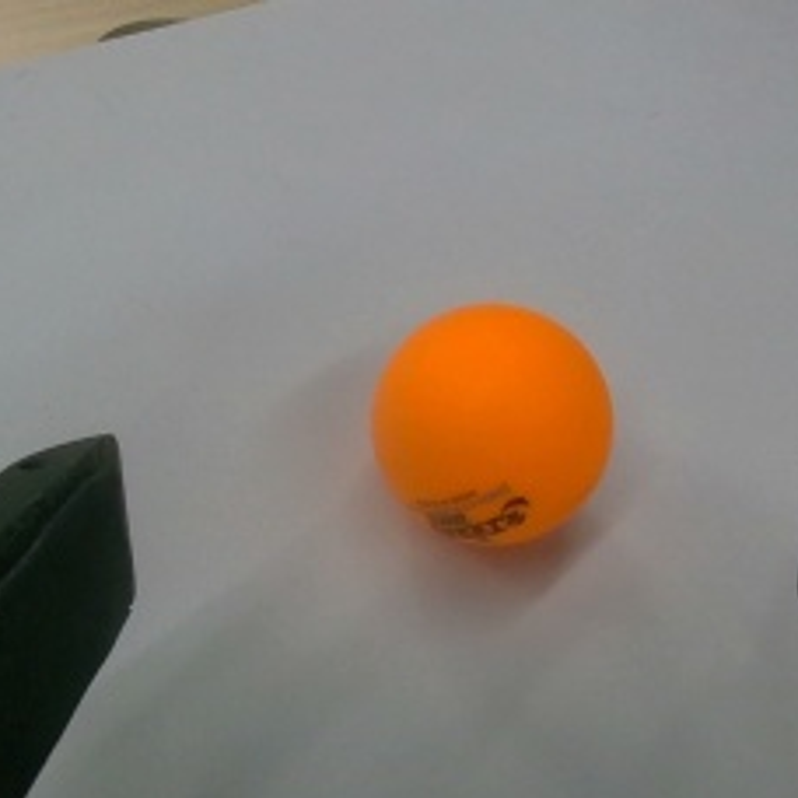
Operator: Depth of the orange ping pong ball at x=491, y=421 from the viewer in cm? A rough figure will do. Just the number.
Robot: 11
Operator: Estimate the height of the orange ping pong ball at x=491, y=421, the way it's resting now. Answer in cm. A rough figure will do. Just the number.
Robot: 4
